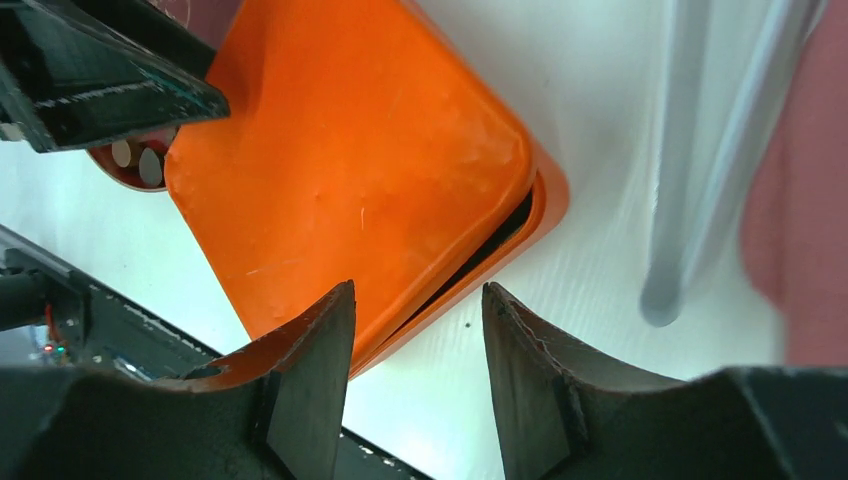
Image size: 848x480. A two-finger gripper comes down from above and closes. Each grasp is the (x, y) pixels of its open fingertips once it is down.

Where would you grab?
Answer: [[616, 290], [717, 291]]

